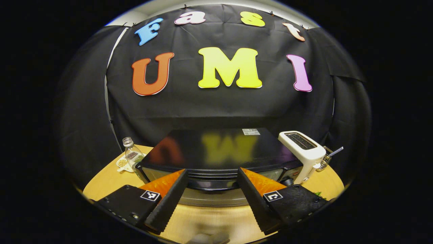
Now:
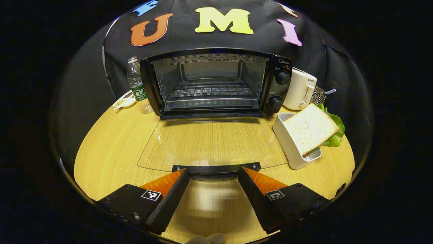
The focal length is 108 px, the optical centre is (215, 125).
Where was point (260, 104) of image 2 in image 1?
hidden
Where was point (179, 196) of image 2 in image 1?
on the gripper
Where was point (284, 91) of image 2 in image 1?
hidden
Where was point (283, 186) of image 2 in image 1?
on the gripper
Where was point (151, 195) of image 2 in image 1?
on the gripper
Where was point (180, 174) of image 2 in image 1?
on the gripper
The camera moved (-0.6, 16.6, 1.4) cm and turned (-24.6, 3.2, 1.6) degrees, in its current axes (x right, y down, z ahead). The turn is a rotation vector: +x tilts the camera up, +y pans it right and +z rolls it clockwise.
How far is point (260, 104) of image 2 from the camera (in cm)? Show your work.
Match in image 1: hidden, so can't triangulate
Depth ≈ 24.1 cm
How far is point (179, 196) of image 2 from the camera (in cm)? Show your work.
Match in image 1: it moves with the camera, so can't triangulate
Depth ≈ 9.1 cm
